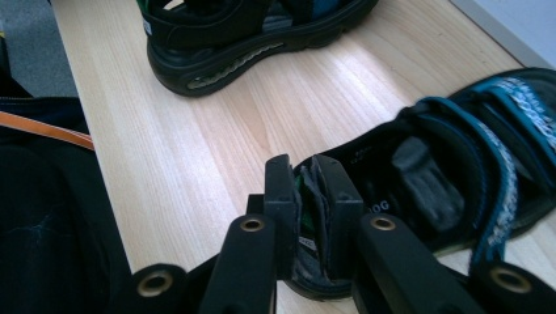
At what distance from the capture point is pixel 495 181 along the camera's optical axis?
0.123 meters

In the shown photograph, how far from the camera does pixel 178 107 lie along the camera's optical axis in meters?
0.228

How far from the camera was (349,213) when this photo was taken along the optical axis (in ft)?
0.243

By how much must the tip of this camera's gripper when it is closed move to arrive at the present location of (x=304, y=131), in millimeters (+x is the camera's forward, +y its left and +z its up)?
(96, -11, 25)

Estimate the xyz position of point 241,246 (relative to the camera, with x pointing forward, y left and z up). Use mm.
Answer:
(61, 8, -19)

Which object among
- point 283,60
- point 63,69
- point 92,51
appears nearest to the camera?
point 283,60

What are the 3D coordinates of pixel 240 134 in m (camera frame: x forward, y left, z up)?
(0.214, 0.028, 0.017)

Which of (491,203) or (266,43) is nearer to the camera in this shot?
(491,203)

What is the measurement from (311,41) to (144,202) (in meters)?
0.173

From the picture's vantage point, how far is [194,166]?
0.210 meters

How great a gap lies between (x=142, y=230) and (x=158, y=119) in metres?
0.087

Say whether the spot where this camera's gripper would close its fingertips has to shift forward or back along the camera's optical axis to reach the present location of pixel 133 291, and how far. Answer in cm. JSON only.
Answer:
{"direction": "back", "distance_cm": 6.0}

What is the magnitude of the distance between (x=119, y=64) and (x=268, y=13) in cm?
14.1

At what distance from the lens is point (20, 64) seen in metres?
1.150

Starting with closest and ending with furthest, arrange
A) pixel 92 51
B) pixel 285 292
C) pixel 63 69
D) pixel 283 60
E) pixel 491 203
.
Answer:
1. pixel 491 203
2. pixel 285 292
3. pixel 283 60
4. pixel 92 51
5. pixel 63 69

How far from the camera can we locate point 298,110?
0.214 meters

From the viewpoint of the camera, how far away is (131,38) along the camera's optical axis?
26.0 centimetres

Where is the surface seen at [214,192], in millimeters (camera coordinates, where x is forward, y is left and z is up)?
(202, 45, -26)

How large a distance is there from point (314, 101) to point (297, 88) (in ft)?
0.058

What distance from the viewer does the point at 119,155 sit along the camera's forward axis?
0.221 metres

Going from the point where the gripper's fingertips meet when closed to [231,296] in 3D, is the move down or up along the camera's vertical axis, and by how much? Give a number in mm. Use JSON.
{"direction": "down", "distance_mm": 17}

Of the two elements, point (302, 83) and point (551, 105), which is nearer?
point (551, 105)

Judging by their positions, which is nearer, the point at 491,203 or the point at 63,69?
the point at 491,203

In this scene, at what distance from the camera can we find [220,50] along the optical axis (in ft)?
0.663

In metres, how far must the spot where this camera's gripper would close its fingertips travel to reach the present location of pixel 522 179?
0.104

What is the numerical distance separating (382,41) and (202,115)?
0.154 meters

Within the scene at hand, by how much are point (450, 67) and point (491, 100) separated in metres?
0.082
